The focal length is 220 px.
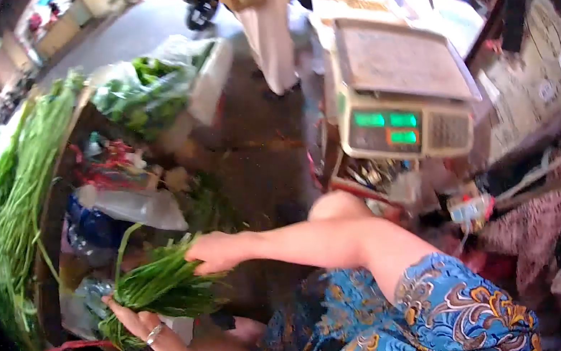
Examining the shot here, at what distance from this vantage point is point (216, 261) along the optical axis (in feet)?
1.170

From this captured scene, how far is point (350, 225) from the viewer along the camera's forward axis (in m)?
0.307

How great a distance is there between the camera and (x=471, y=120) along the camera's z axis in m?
0.340

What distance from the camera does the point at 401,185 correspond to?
1.795 feet

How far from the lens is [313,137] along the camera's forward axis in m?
1.079

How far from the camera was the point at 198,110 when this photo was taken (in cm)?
84.1

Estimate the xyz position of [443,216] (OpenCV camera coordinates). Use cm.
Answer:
(52.5, 14.4, 56.4)

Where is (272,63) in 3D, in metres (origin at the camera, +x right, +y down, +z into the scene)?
(-0.043, -0.491, 0.884)

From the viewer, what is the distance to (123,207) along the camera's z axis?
0.544 metres

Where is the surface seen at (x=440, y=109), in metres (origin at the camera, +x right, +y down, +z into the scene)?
(0.323, -0.130, 0.346)

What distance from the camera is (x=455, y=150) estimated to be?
14.29 inches

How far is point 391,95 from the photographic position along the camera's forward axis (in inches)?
14.05
